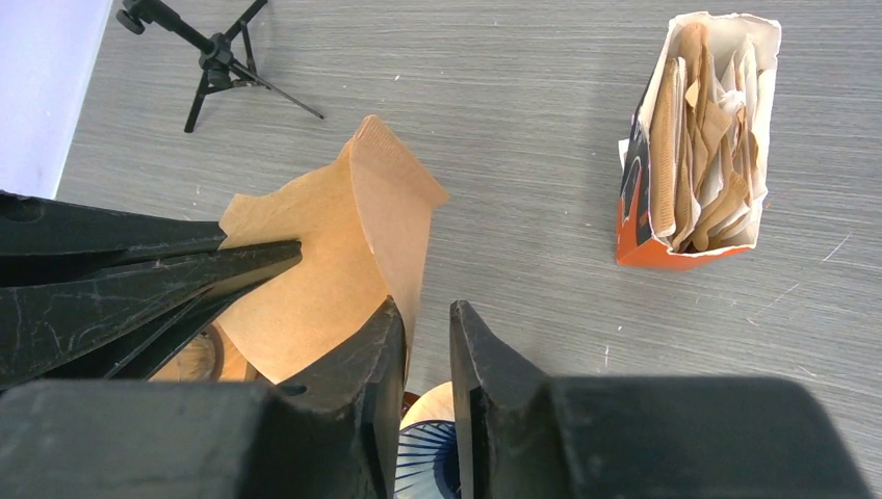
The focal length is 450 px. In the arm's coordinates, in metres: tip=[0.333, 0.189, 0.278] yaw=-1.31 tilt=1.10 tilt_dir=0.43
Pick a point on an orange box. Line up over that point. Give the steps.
Orange box: pixel (733, 31)
Going straight down, the gripper lands at: (524, 332)
Gap right in the picture ≈ 0.144 m
Gap up in the picture ≈ 0.168 m
Picture right, in the arm's axes = (cos(yaw), sin(yaw)) = (cos(-1.31), sin(-1.31)) = (0.258, -0.966)
Picture up, in the arm's axes = (-sin(yaw), cos(yaw)) = (0.966, 0.258)
Move = gap right * picture right + gap up * picture up = 0.144 * (0.258, -0.966) + 0.168 * (0.966, 0.258) = (0.199, -0.096) m
Goal = tip + move = (0.333, 0.189) + (0.199, -0.096) = (0.532, 0.093) m
Distance to move = sqrt(0.199^2 + (-0.096)^2) = 0.221 m
Lined up before the move (within 0.02 m)? 0.221 >= 0.02, so no
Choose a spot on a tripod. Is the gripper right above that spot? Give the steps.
Tripod: pixel (209, 47)
Going straight down, the gripper lands at: (524, 332)
Gap right in the picture ≈ -0.293 m
Gap up in the picture ≈ 0.284 m
Picture right, in the arm's axes = (cos(yaw), sin(yaw)) = (cos(-1.31), sin(-1.31)) = (0.258, -0.966)
Picture up, in the arm's axes = (-sin(yaw), cos(yaw)) = (0.966, 0.258)
Move = gap right * picture right + gap up * picture up = -0.293 * (0.258, -0.966) + 0.284 * (0.966, 0.258) = (0.199, 0.356) m
Goal = tip + move = (0.333, 0.189) + (0.199, 0.356) = (0.532, 0.545) m
Distance to move = sqrt(0.199^2 + 0.356^2) = 0.408 m
Lined up (within 0.02 m)? 0.408 >= 0.02, so no
